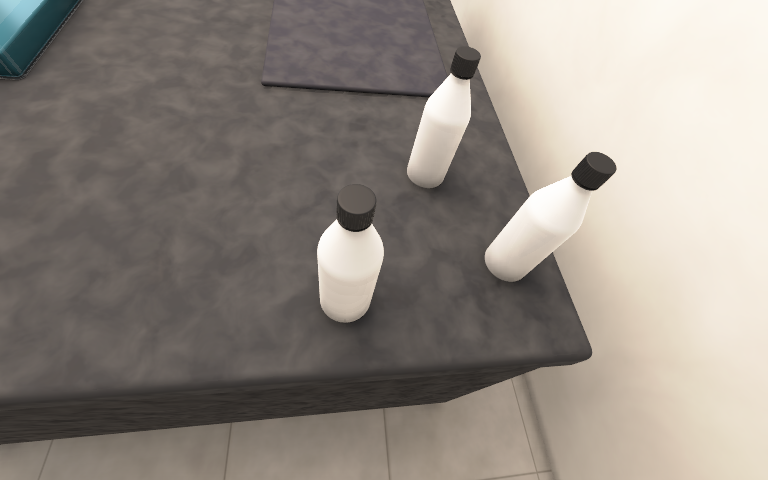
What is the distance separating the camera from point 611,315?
0.799 meters

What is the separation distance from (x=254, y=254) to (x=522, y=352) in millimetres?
393

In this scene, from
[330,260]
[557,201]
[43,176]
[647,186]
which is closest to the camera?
[330,260]

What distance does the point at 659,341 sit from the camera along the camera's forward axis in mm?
684

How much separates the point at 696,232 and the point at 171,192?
90.8cm

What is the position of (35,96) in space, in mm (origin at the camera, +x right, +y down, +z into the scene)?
(-589, -243, 562)

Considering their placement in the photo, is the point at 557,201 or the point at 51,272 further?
the point at 51,272

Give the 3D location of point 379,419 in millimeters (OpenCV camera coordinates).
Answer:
(-14, 553, 1023)

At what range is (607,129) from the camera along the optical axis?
0.807 m

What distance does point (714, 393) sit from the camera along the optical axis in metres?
0.588

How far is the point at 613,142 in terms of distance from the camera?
79.1 cm

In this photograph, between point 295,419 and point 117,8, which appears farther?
point 295,419

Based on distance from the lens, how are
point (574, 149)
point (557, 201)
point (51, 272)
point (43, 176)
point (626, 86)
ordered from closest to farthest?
point (557, 201)
point (51, 272)
point (43, 176)
point (626, 86)
point (574, 149)

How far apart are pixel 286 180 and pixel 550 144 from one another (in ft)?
2.748

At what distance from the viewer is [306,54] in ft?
2.350

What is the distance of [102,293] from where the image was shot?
41.2cm

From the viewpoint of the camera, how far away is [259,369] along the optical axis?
392mm

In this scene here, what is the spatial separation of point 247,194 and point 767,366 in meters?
0.853

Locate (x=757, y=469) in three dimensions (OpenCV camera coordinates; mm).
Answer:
(596, 366, 530)

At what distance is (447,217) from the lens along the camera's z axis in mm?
553

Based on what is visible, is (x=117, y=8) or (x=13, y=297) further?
(x=117, y=8)

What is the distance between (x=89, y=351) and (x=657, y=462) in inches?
39.88

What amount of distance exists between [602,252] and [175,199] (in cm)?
91.9
